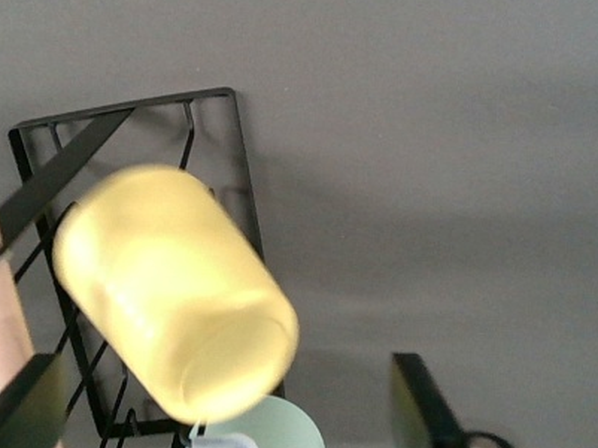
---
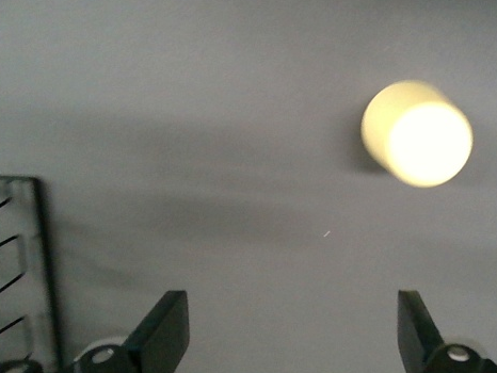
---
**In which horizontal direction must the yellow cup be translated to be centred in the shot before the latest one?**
right

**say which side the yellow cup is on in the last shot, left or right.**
right

